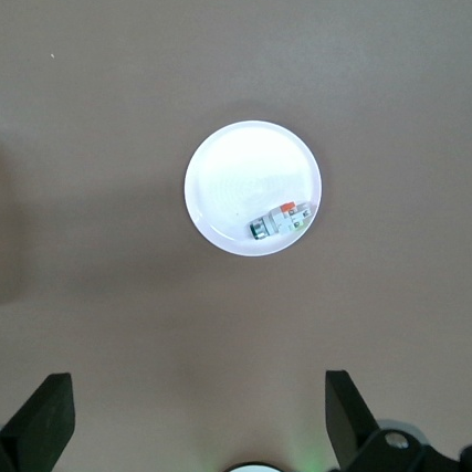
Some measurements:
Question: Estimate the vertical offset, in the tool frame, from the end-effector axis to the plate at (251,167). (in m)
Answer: Up: 0.087 metres.

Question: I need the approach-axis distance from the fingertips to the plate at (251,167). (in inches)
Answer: 17.1 inches.

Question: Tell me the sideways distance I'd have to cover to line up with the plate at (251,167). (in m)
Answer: Right: 0.047 metres.

